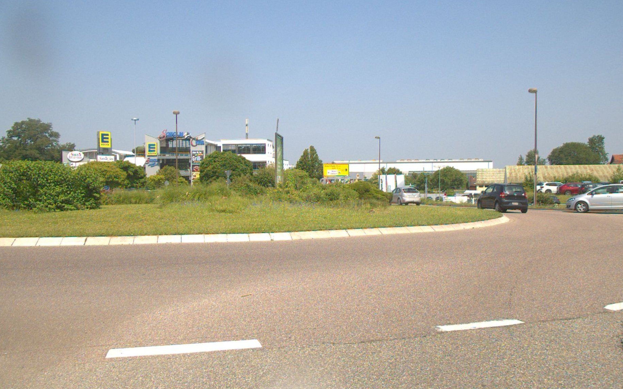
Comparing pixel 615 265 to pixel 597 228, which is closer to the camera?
pixel 615 265

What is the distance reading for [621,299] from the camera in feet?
23.4

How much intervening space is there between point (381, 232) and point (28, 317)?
9.45 m

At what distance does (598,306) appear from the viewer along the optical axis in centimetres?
678

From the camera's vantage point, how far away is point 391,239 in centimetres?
1295

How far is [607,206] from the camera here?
99.5 ft

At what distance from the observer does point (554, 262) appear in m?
10.00

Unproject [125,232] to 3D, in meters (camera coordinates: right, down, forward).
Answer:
(-4.22, 0.83, 12.57)

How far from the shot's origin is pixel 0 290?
24.8 feet

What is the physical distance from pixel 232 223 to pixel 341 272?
21.1 feet

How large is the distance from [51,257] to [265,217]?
6736 millimetres

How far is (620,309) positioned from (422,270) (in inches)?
119

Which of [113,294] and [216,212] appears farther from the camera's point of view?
[216,212]

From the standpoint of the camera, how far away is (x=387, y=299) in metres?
6.84

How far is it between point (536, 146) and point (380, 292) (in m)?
35.8

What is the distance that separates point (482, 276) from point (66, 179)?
53.1 ft

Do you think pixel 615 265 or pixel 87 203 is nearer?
pixel 615 265

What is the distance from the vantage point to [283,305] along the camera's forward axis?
673 cm

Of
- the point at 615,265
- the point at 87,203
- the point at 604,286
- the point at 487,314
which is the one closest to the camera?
the point at 487,314

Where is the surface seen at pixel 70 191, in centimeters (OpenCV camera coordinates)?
(-864, -10, 1986)

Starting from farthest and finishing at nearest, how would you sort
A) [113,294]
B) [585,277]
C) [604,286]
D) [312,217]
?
1. [312,217]
2. [585,277]
3. [604,286]
4. [113,294]

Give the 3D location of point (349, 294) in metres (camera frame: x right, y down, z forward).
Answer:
(0.50, 1.25, 7.24)

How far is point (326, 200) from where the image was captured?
2154 centimetres
